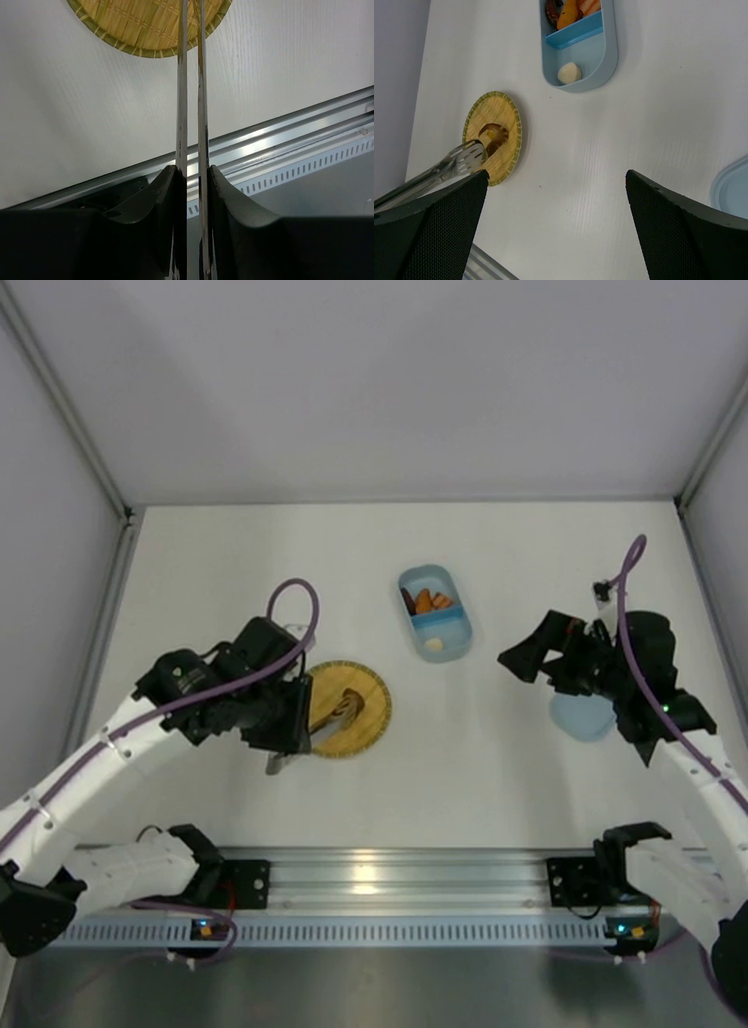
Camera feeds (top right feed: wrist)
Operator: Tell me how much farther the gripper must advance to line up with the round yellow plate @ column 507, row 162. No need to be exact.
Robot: About 6 inches.
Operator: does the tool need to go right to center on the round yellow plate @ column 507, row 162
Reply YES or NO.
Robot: NO.
